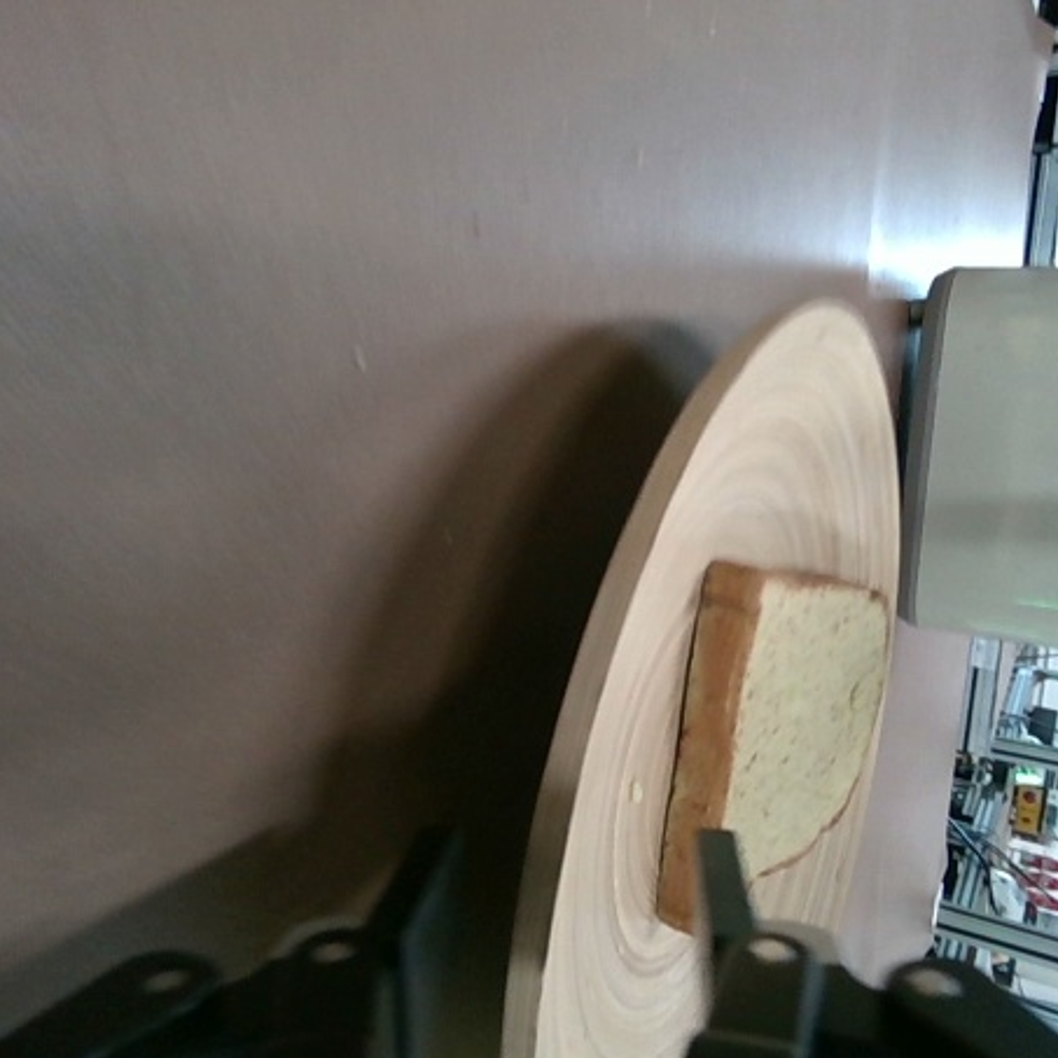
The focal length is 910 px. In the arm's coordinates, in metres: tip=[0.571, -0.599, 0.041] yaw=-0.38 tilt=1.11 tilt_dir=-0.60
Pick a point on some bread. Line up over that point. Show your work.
Bread: at (783, 690)
Where the gripper would land: (556, 906)
Error right in the image: about 0.141 m
Error up in the image: about -0.014 m (as if seen from straight overhead; perspective puts the point's pixel above the landing spot)
Image right, in the arm's axes = (cos(yaw), sin(yaw)) = (cos(-0.38), sin(-0.38)) = (0.929, -0.371)
Image up, in the arm's axes = (-sin(yaw), cos(yaw)) = (0.371, 0.929)
Move = error right * image right + error up * image up = 0.141 * (0.929, -0.371) + (-0.014) * (0.371, 0.929) = (0.126, -0.065) m
Goal = tip + move = (0.571, -0.599) + (0.126, -0.065) = (0.697, -0.664) m
Distance to move = sqrt(0.126^2 + (-0.065)^2) = 0.142 m
Lined up before the move (within 0.02 m)? 0.142 >= 0.02, so no
